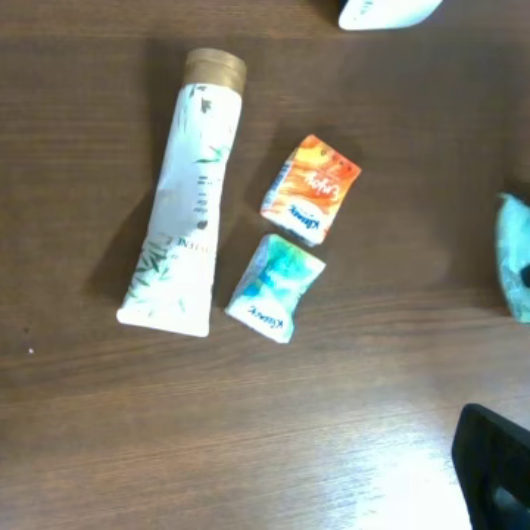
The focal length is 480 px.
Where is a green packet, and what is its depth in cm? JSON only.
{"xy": [284, 270], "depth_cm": 36.6}
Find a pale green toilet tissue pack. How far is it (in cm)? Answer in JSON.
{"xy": [526, 242], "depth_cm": 42.0}
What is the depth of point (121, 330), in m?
0.37
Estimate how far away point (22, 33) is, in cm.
36.8
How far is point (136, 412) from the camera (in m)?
0.37
